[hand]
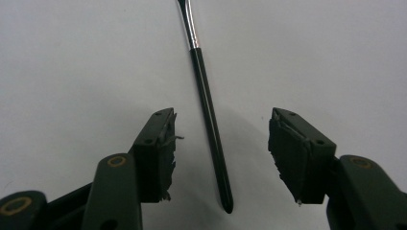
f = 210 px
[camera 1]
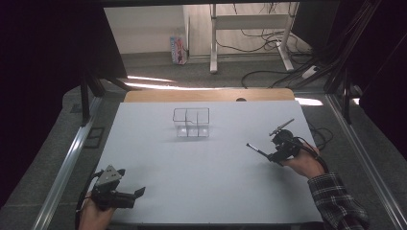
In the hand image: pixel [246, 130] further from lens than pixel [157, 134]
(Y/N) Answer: Y
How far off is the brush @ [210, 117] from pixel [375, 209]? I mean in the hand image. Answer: 9.2 cm
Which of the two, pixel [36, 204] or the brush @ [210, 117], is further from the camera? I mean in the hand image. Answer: the brush @ [210, 117]
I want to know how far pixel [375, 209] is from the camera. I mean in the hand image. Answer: 5.0 cm
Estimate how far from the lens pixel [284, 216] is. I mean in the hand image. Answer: 13.1 cm
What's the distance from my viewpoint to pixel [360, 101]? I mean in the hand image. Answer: 13.5 cm
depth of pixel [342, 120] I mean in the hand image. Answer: 13.5 cm
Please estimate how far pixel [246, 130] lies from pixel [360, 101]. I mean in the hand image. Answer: 7.8 cm
